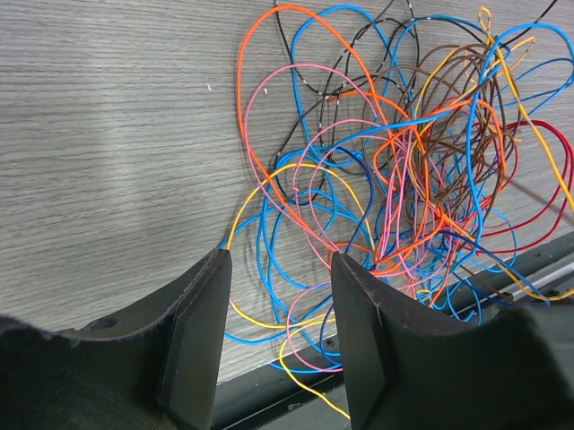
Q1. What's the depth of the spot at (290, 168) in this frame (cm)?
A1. 22.2 centimeters

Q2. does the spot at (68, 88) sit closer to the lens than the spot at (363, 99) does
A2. yes

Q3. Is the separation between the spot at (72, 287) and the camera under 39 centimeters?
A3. yes

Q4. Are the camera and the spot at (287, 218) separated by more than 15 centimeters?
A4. yes

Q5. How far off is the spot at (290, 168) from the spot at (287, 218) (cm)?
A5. 3.1 centimeters

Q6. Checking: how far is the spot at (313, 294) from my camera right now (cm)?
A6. 24.4 centimeters

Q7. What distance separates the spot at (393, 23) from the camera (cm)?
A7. 25.3 centimeters

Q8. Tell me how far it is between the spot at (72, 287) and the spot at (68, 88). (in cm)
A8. 9.3 centimeters

